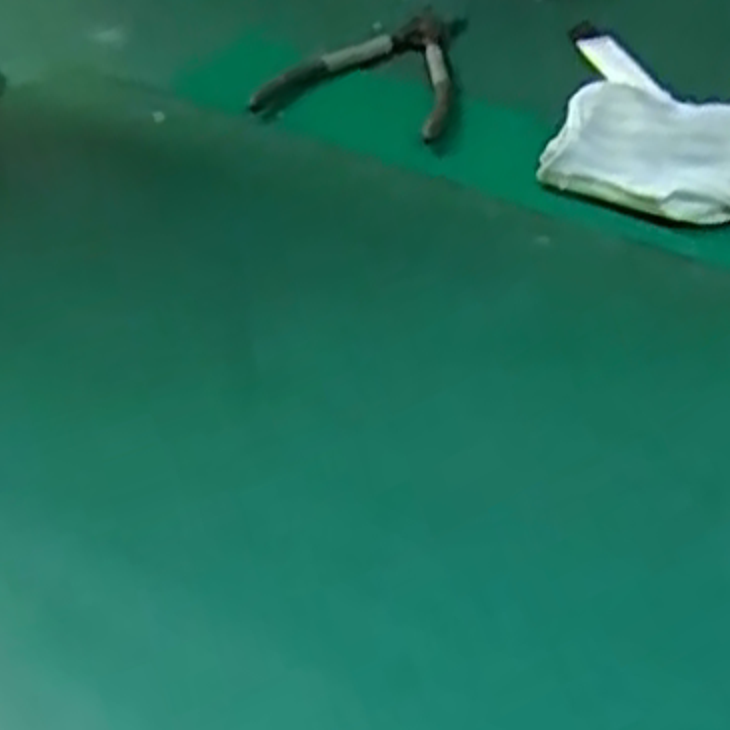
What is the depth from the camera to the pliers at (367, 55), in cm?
68.4
